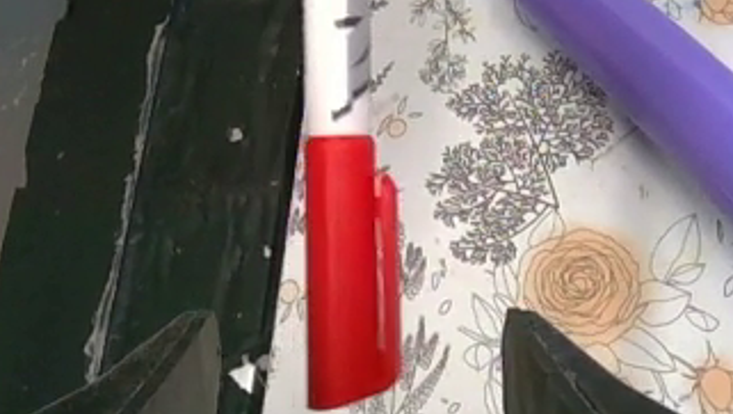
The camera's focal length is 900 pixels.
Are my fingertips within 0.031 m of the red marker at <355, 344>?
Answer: Yes.
